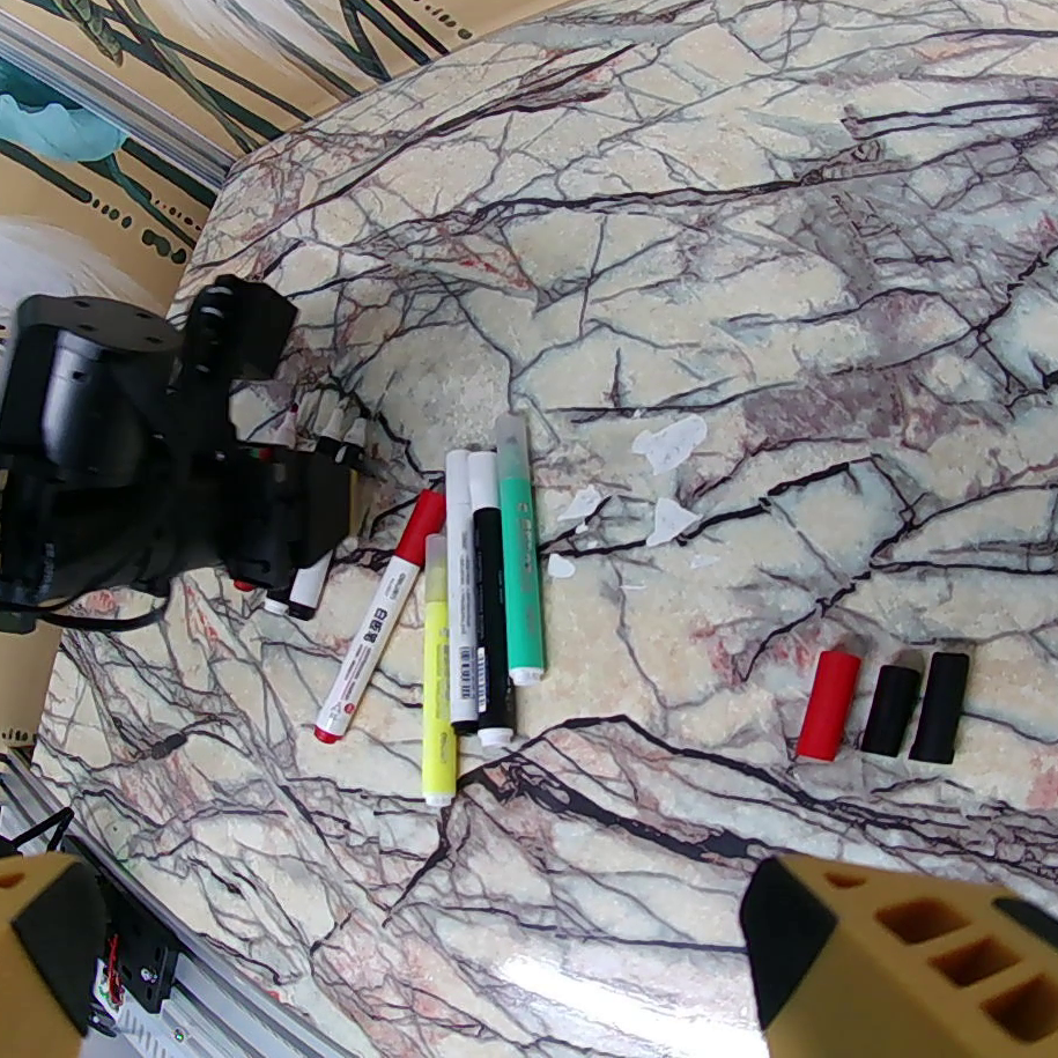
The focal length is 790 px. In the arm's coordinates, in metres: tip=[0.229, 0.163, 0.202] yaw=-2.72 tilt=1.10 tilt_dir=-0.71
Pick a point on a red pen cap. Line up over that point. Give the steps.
Red pen cap: at (833, 689)
Going straight down, the gripper lands at: (810, 807)
Offset right in the picture ≈ 0.014 m
Offset up in the picture ≈ 0.040 m
Picture right, in the arm's axes = (cos(yaw), sin(yaw)) = (cos(-2.72), sin(-2.72)) = (-0.912, -0.409)
Picture up, in the arm's axes = (-sin(yaw), cos(yaw)) = (0.409, -0.912)
Move = offset right × picture right + offset up × picture up = 0.014 × (-0.912, -0.409) + 0.040 × (0.409, -0.912) = (0.004, -0.042) m
New position = tip + move = (0.229, 0.163) + (0.004, -0.042) = (0.233, 0.121) m
Length of the move = √(0.004² + (-0.042)²) = 0.042 m
Lined up before moving (within 0.02 m)? 0.042 ≥ 0.02, so no
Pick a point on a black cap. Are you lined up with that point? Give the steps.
Black cap: at (895, 697)
Going straight down, the gripper lands at: (810, 807)
Offset right in the picture ≈ 0.036 m
Offset up in the picture ≈ 0.032 m
Picture right, in the arm's axes = (cos(yaw), sin(yaw)) = (cos(-2.72), sin(-2.72)) = (-0.912, -0.409)
Picture up, in the arm's axes = (-sin(yaw), cos(yaw)) = (0.409, -0.912)
Move = offset right × picture right + offset up × picture up = 0.036 × (-0.912, -0.409) + 0.032 × (0.409, -0.912) = (-0.020, -0.044) m
New position = tip + move = (0.229, 0.163) + (-0.020, -0.044) = (0.209, 0.119) m
Length of the move = √((-0.020)² + (-0.044)²) = 0.048 m
Lined up (within 0.02 m)? 0.048 ≥ 0.02, so no
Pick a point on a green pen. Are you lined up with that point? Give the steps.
Green pen: at (515, 480)
Going straight down, the gripper lands at: (810, 807)
Offset right in the picture ≈ -0.119 m
Offset up in the picture ≈ 0.165 m
Picture right, in the arm's axes = (cos(yaw), sin(yaw)) = (cos(-2.72), sin(-2.72)) = (-0.912, -0.409)
Picture up, in the arm's axes = (-sin(yaw), cos(yaw)) = (0.409, -0.912)
Move = offset right × picture right + offset up × picture up = -0.119 × (-0.912, -0.409) + 0.165 × (0.409, -0.912) = (0.176, -0.102) m
New position = tip + move = (0.229, 0.163) + (0.176, -0.102) = (0.405, 0.061) m
Length of the move = √(0.176² + (-0.102)²) = 0.203 m
Lined up (within 0.02 m)? 0.203 ≥ 0.02, so no
